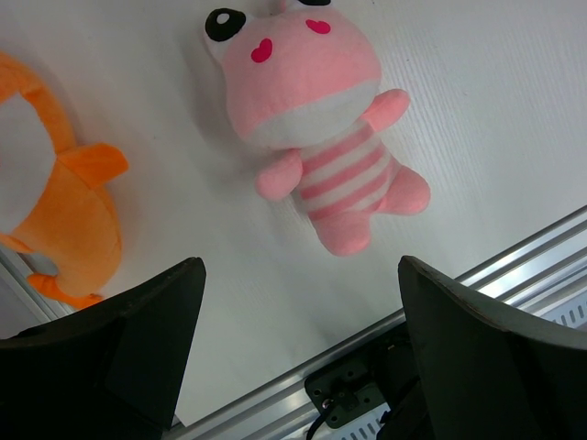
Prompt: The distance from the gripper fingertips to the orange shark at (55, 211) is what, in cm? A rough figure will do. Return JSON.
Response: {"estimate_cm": 18}

